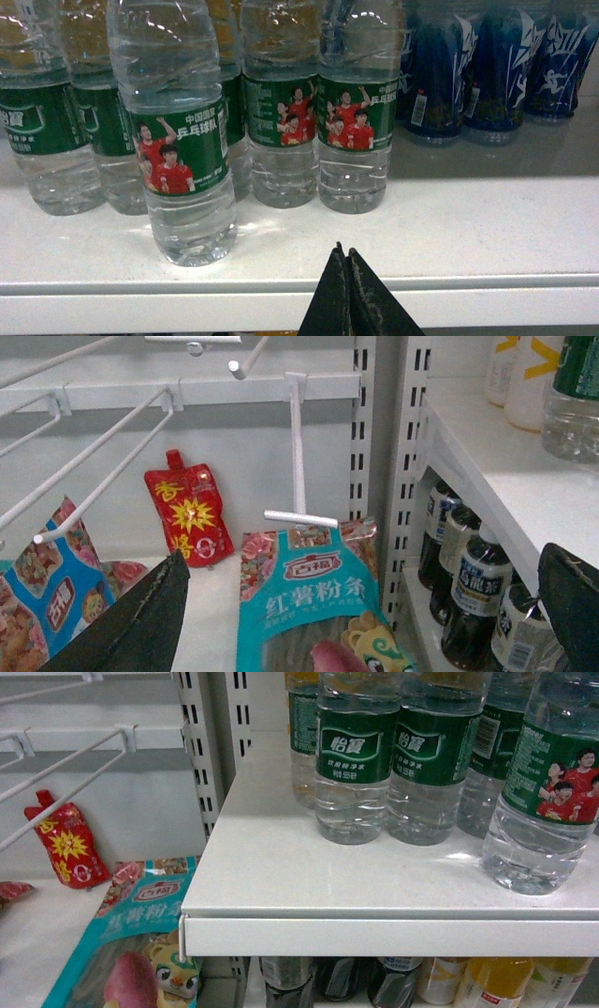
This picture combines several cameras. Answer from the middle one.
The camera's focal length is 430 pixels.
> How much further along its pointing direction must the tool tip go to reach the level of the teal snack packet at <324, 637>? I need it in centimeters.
23.0
